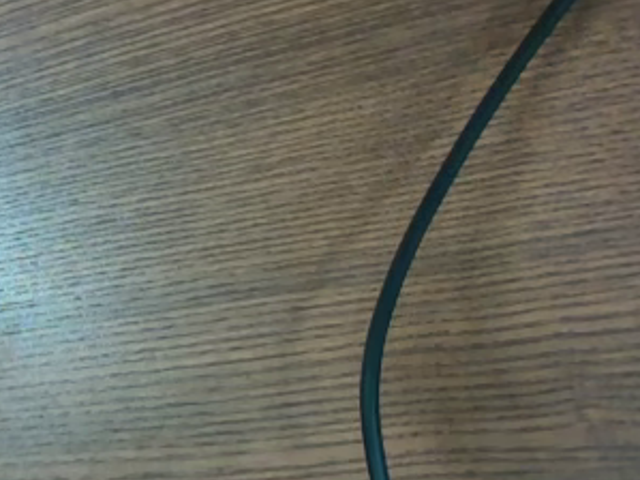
* **point-to-point distance pixel (180, 193)–the charger at pixel (371, 397):** 7 cm
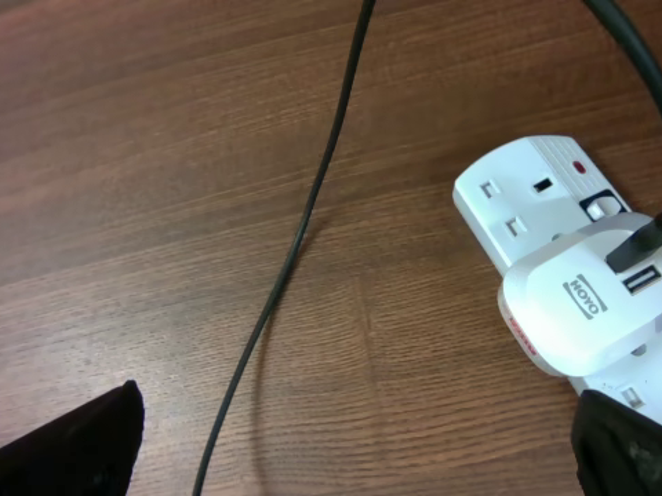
* **point-to-point distance the white plug adapter at pixel (596, 298)–pixel (499, 419):** 8 cm
